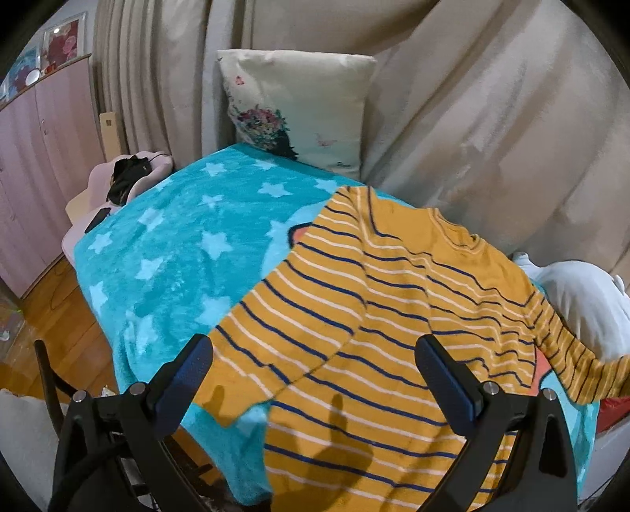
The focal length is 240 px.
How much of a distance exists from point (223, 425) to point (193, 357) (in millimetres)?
151

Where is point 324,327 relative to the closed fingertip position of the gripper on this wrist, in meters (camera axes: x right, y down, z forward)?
(0.011, 0.031, 0.122)

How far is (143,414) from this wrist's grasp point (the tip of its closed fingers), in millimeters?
97

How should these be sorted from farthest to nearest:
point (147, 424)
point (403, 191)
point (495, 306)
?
point (403, 191)
point (495, 306)
point (147, 424)

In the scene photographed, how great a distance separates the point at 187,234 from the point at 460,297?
1.396 ft

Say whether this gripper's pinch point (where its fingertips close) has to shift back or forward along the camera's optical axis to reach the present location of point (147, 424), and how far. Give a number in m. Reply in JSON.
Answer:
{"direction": "back", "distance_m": 0.084}

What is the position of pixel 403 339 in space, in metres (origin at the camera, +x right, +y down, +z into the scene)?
(0.104, 0.086, 0.260)

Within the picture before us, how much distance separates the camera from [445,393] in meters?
0.07

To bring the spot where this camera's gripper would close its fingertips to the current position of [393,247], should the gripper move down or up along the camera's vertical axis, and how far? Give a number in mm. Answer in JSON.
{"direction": "up", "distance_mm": 62}

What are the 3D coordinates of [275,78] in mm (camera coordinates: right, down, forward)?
(-71, -342, 342)

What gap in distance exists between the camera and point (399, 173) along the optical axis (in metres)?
0.47

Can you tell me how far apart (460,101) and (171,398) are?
0.53 meters

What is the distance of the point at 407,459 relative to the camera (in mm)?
173

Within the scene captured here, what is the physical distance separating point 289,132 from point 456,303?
0.43m

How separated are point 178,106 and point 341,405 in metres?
0.87

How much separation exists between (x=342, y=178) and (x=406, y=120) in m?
0.19

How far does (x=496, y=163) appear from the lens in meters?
0.34

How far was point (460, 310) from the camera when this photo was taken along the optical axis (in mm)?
300

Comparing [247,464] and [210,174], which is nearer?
[247,464]

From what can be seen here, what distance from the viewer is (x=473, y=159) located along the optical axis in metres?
0.36

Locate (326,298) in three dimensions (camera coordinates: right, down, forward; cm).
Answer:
(1.4, 3.8, 27.8)

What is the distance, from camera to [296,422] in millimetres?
184

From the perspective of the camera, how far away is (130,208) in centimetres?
35.2

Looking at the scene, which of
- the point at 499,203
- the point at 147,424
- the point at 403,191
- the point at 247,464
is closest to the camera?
the point at 147,424

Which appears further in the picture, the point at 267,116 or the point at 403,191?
the point at 403,191

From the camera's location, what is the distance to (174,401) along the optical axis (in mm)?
66
